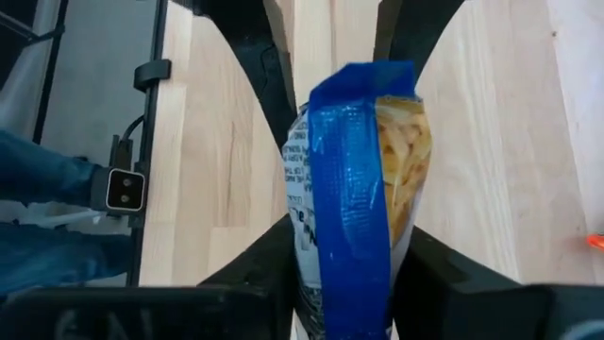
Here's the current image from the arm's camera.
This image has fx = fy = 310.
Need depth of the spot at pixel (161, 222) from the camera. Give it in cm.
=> 34.8 cm.
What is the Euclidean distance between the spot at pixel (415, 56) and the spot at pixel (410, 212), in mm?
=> 62 mm.
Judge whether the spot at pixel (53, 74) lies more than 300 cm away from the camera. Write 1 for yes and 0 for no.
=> 0
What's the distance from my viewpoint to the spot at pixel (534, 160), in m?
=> 0.244 m.
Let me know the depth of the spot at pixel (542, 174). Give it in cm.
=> 24.1 cm.
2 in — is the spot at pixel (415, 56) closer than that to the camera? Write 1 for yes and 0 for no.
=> 0
